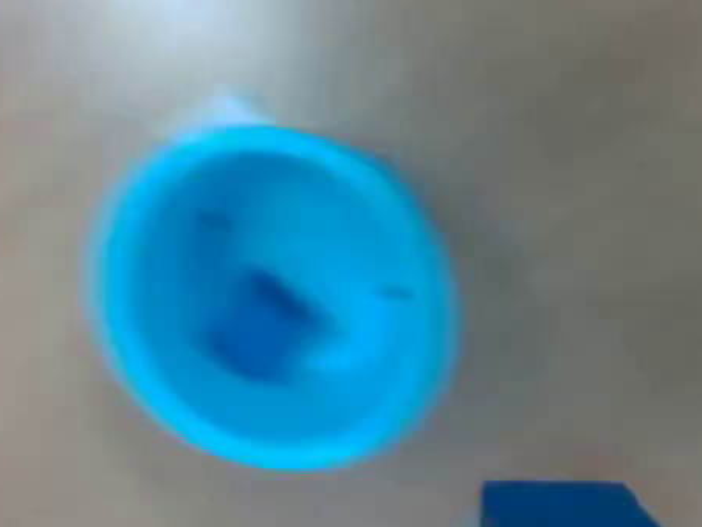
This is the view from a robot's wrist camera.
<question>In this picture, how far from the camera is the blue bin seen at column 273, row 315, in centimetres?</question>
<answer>About 33.5 centimetres.</answer>
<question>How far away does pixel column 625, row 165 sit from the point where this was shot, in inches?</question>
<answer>About 12.6 inches.</answer>
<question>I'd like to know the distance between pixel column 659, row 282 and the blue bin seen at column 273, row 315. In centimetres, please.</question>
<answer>About 13.6 centimetres.</answer>
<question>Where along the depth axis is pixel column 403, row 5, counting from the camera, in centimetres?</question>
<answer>About 31.8 centimetres.</answer>
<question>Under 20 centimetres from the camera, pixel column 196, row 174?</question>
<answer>No.</answer>
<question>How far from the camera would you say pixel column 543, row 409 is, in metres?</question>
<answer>About 0.344 metres.</answer>
